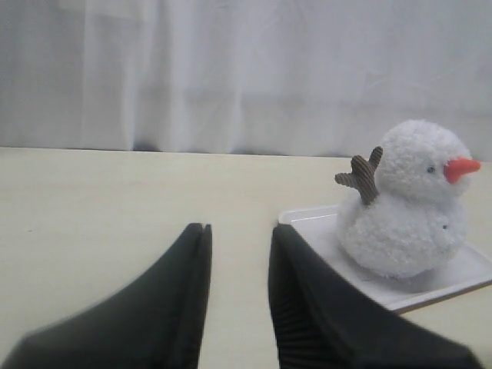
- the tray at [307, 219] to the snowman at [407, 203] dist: 18 cm
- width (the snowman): 17 cm
